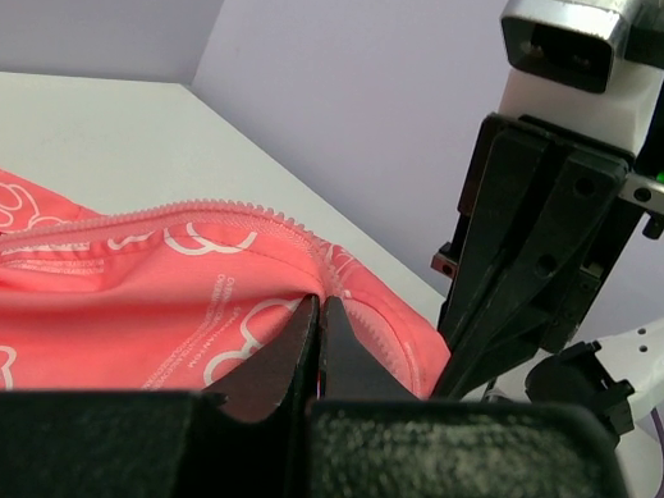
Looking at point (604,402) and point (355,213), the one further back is point (355,213).
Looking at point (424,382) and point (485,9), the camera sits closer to point (424,382).
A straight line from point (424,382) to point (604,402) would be 11.8 inches long.
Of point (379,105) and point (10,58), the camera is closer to point (10,58).
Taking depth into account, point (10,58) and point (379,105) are 19.4 inches apart.
